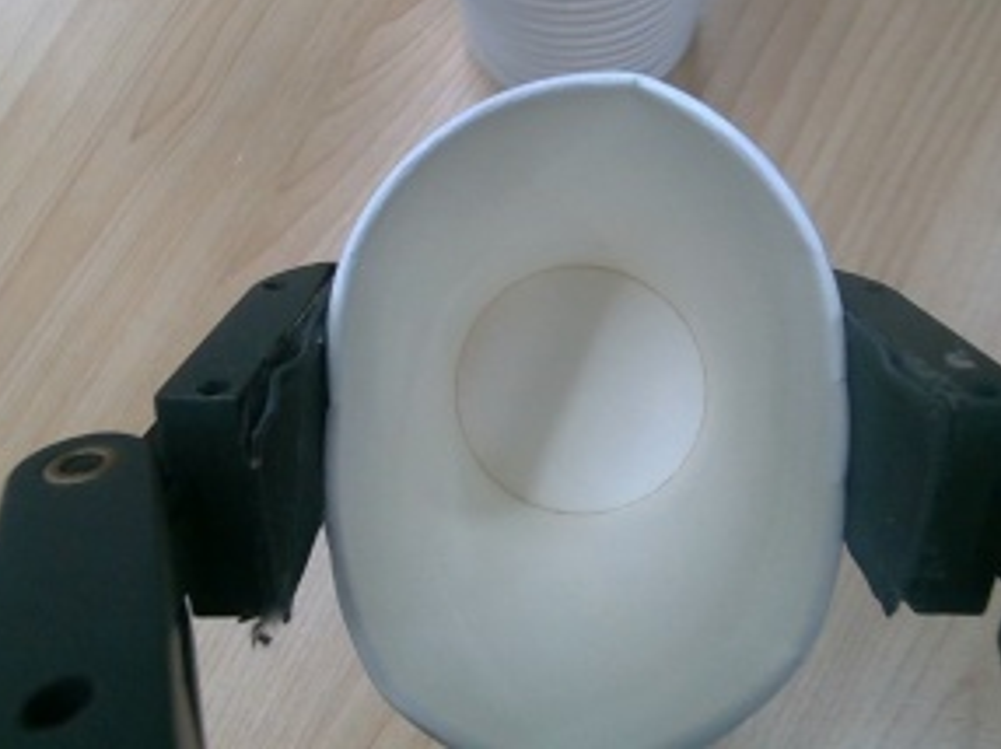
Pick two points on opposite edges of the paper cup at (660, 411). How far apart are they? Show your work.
Real span ≈ 6.1 cm
Edge pixels: (330, 411), (845, 411)
Apparent span = 845 - 330 = 515 px
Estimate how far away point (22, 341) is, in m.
0.237
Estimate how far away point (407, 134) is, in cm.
23.5
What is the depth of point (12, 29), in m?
0.258
